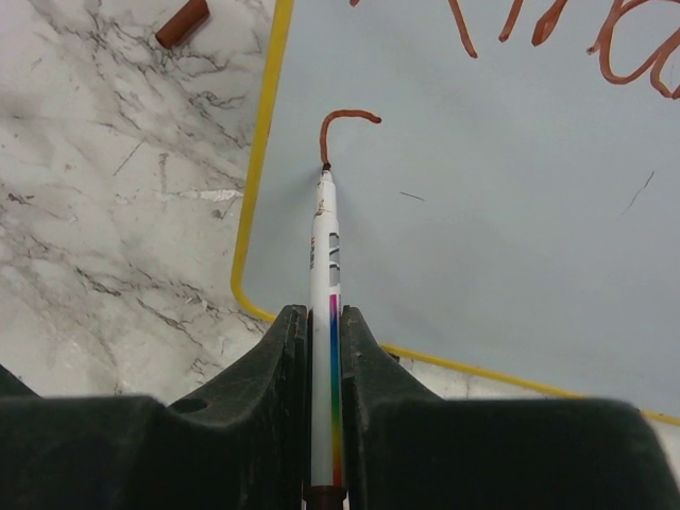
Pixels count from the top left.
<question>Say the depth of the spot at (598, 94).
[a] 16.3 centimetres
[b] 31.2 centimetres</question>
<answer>[a]</answer>
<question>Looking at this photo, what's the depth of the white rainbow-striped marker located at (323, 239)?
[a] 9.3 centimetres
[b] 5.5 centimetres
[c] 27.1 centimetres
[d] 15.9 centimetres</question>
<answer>[d]</answer>
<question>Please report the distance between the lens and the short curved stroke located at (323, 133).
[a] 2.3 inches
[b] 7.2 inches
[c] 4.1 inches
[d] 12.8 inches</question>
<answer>[b]</answer>
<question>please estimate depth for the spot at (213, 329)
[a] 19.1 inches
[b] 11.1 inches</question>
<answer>[b]</answer>
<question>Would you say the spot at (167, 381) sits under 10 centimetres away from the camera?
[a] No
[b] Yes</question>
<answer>[a]</answer>
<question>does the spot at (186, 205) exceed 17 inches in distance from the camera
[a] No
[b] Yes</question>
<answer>[a]</answer>
